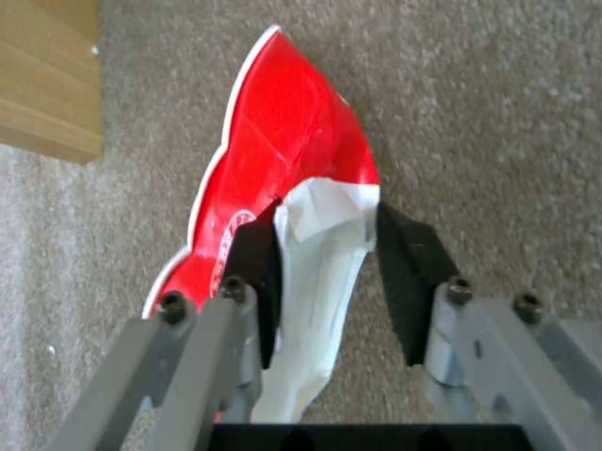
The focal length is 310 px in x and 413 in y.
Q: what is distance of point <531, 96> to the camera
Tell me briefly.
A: 12.6 cm from the camera.
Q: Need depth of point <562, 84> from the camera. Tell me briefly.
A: About 12.2 cm.
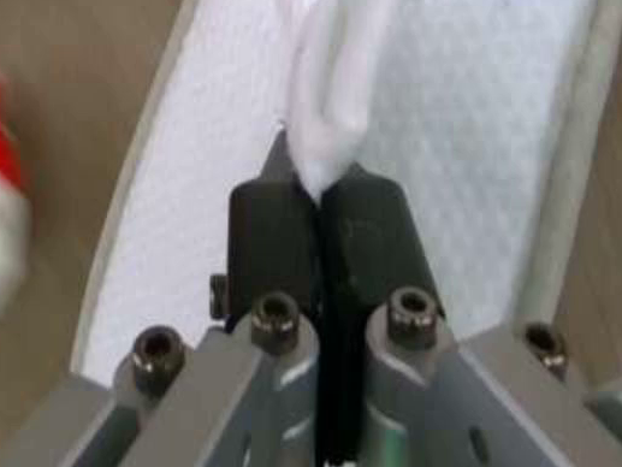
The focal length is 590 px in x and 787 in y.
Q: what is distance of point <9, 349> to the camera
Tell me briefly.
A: 31.4 cm from the camera.
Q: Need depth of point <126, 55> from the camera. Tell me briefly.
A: About 36.4 cm.
